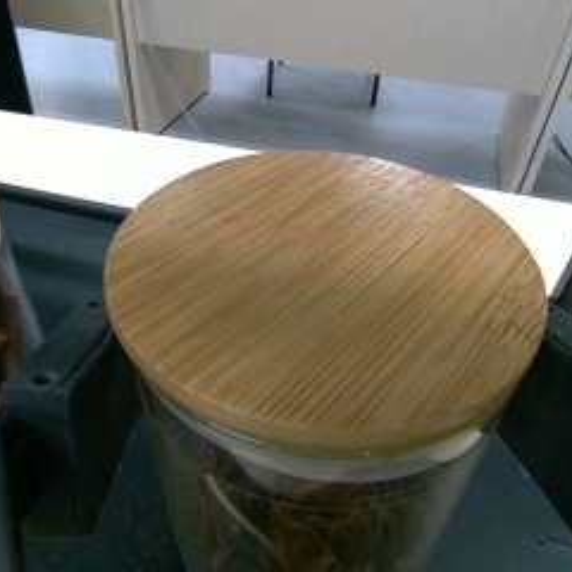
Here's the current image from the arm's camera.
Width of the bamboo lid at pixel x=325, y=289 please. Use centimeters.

5.4 centimeters.

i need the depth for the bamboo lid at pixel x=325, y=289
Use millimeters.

64 millimeters.

